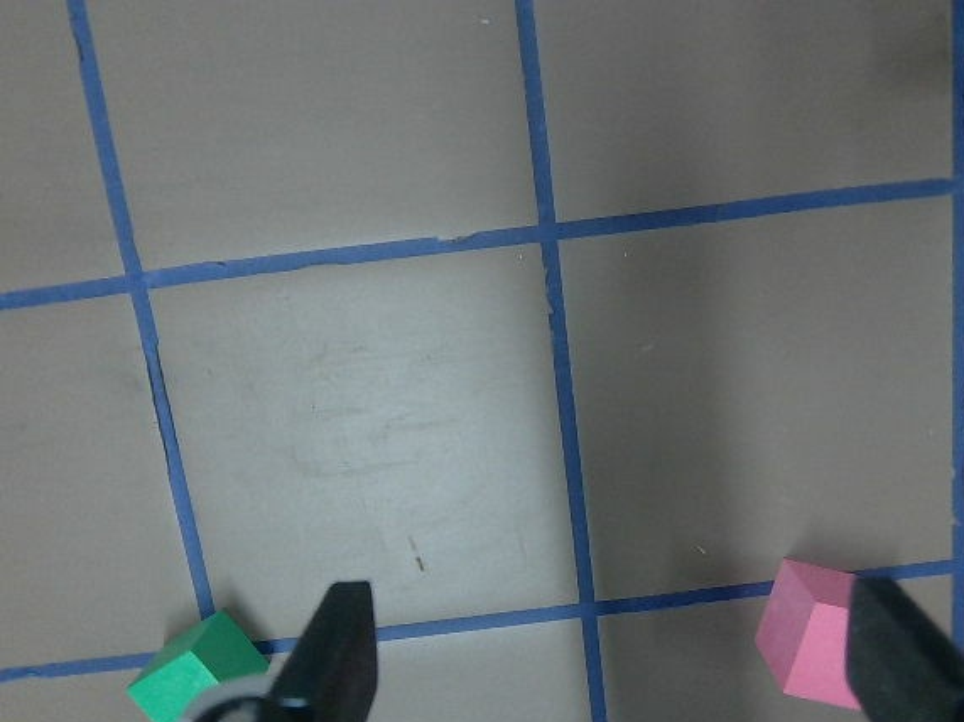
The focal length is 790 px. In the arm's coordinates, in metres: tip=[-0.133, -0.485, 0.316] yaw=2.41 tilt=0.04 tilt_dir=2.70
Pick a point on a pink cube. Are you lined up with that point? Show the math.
Pink cube: at (801, 640)
Where the gripper would land: (563, 364)
Error right in the picture ≈ 0.131 m
Error up in the picture ≈ -0.152 m
Picture right, in the arm's axes = (cos(yaw), sin(yaw)) = (cos(2.41), sin(2.41)) = (-0.744, 0.668)
Picture up, in the arm's axes = (-sin(yaw), cos(yaw)) = (-0.668, -0.744)
Move = error right * picture right + error up * picture up = 0.131 * (-0.744, 0.668) + (-0.152) * (-0.668, -0.744) = (0.004, 0.201) m
Goal = tip + move = (-0.133, -0.485) + (0.004, 0.201) = (-0.129, -0.284) m
Length of the move = sqrt(0.004^2 + 0.201^2) = 0.201 m
Lined up (within 0.02 m)? 0.201 >= 0.02, so no
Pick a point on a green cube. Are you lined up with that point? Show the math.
Green cube: at (211, 653)
Where the gripper would land: (563, 364)
Error right in the picture ≈ -0.210 m
Error up in the picture ≈ -0.163 m
Picture right, in the arm's axes = (cos(yaw), sin(yaw)) = (cos(2.41), sin(2.41)) = (-0.744, 0.668)
Picture up, in the arm's axes = (-sin(yaw), cos(yaw)) = (-0.668, -0.744)
Move = error right * picture right + error up * picture up = -0.210 * (-0.744, 0.668) + (-0.163) * (-0.668, -0.744) = (0.265, -0.019) m
Goal = tip + move = (-0.133, -0.485) + (0.265, -0.019) = (0.132, -0.504) m
Length of the move = sqrt(0.265^2 + (-0.019)^2) = 0.266 m
Lined up (within 0.02 m)? 0.266 >= 0.02, so no
